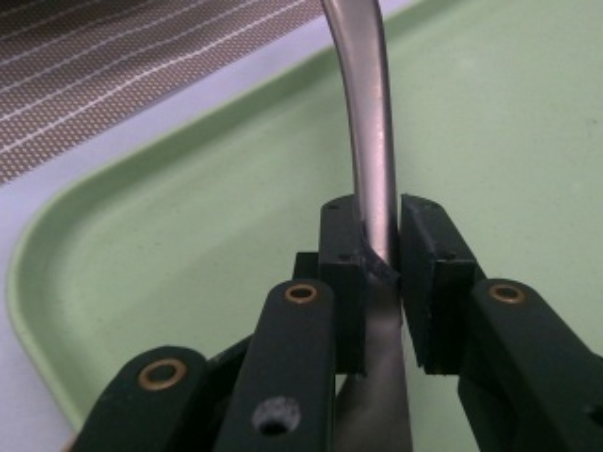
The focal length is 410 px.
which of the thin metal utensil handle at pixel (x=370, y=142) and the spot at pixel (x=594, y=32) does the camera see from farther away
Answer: That's the spot at pixel (x=594, y=32).
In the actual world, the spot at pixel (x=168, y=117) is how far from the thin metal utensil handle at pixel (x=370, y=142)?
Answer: Approximately 3.7 inches.
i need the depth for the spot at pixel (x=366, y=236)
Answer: The spot at pixel (x=366, y=236) sits about 3.9 inches away.
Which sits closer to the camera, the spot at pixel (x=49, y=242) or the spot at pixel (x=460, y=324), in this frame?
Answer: The spot at pixel (x=460, y=324) is nearer.
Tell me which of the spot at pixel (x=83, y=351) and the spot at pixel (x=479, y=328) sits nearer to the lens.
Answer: The spot at pixel (x=479, y=328) sits closer.
